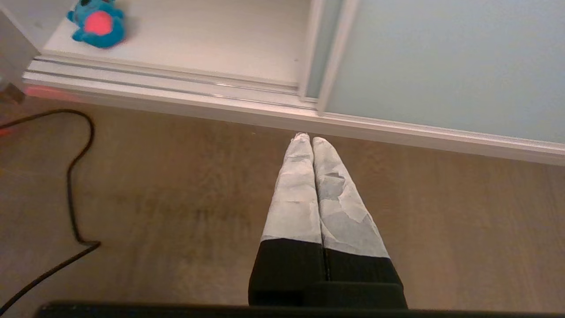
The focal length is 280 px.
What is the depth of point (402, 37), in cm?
52.6
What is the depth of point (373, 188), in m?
0.767
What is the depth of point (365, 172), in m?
0.786
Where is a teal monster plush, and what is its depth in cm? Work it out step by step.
Pixel: (97, 18)
Endpoints: (76, 24), (123, 24)
Size in the image = 123 − 76 = 47 px
True size ≈ 13.4 cm
Distance from the camera = focal length × true size / size in the image = 280 × 13.4 / 47 = 79.8 cm
